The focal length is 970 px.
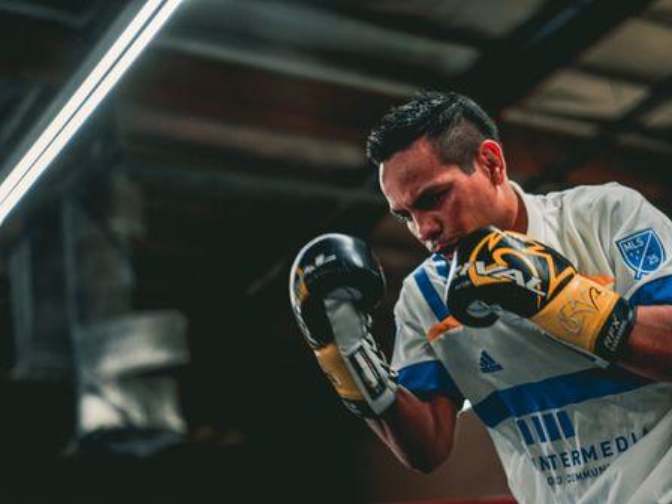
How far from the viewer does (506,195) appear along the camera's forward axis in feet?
6.43

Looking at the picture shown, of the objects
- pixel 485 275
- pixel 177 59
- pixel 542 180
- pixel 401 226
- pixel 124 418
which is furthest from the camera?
pixel 401 226

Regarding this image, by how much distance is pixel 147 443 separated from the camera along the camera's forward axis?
4369 mm

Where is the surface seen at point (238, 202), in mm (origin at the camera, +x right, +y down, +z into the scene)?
(-680, -345, 6788)

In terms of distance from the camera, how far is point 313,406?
9850 mm

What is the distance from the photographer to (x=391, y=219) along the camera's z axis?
7185 millimetres

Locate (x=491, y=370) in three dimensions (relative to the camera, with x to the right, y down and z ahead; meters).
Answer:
(0.31, 0.23, 1.91)

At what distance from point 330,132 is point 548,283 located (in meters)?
4.11

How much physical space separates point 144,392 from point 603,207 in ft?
9.91

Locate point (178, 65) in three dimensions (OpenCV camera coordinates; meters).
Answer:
(-0.83, -0.99, 5.15)

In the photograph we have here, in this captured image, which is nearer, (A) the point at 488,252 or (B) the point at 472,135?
(A) the point at 488,252

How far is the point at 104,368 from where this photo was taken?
14.5 ft

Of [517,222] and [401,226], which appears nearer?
[517,222]

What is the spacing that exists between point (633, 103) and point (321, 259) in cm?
488

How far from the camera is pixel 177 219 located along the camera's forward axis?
696 centimetres

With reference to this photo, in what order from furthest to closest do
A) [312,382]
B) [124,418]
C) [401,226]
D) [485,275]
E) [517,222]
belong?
[312,382] → [401,226] → [124,418] → [517,222] → [485,275]

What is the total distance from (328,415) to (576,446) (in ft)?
27.2

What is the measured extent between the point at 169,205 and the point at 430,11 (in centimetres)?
255

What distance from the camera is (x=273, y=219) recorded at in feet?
22.8

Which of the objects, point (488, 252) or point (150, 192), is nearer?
point (488, 252)

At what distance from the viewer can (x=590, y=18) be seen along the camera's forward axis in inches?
186

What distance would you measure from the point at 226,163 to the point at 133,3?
3.24 m

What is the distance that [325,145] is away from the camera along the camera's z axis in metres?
6.21
